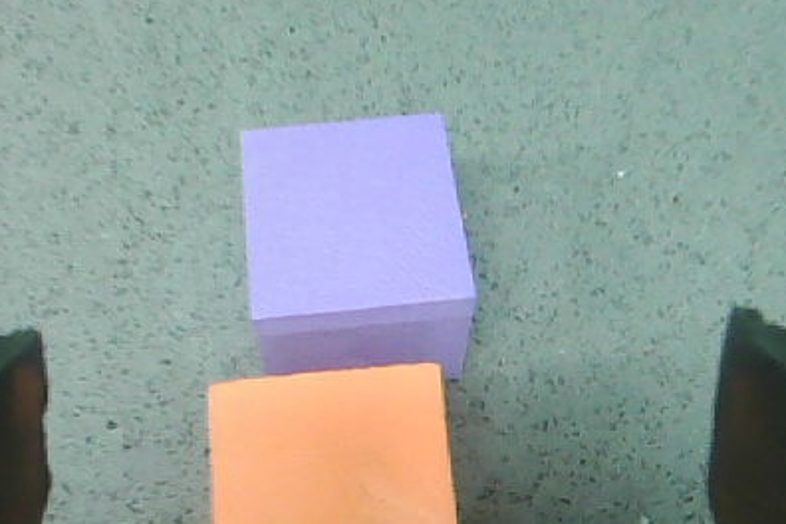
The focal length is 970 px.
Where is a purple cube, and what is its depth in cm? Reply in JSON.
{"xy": [360, 270], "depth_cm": 26.1}
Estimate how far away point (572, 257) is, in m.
0.328
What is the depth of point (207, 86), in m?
0.370
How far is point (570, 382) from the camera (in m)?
0.305
